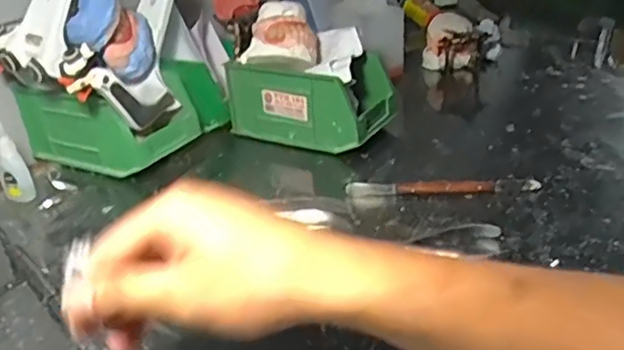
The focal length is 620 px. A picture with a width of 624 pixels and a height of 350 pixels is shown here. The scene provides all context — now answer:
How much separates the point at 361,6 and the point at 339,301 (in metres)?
0.618

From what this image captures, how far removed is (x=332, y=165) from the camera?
2.196 feet

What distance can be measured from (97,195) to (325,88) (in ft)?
0.853

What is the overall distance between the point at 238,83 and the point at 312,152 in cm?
11.5

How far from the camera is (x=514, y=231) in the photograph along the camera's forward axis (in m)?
0.508

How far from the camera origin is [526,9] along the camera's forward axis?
1.402 m

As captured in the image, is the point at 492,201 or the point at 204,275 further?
the point at 492,201

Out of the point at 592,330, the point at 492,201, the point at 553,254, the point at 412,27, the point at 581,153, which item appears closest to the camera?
the point at 592,330

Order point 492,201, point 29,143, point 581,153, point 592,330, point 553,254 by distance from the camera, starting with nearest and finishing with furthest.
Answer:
1. point 592,330
2. point 553,254
3. point 492,201
4. point 581,153
5. point 29,143

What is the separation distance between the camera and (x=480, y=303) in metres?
0.277

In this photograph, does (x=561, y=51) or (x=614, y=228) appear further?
(x=561, y=51)

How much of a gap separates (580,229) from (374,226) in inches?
6.54

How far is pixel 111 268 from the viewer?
298 millimetres

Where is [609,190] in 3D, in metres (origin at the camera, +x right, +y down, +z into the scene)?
(0.269, 0.014, 0.561)

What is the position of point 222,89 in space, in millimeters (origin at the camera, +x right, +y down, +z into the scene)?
(-106, -102, 740)

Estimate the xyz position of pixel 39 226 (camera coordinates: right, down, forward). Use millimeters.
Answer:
(-274, 51, 625)

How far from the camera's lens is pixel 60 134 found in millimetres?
672

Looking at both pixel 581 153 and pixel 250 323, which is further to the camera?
pixel 581 153

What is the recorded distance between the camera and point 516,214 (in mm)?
525

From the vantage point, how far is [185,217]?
29.3 centimetres

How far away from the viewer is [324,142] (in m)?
0.675

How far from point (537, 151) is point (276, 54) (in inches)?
11.49

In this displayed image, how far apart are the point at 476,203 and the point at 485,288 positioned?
0.263 meters
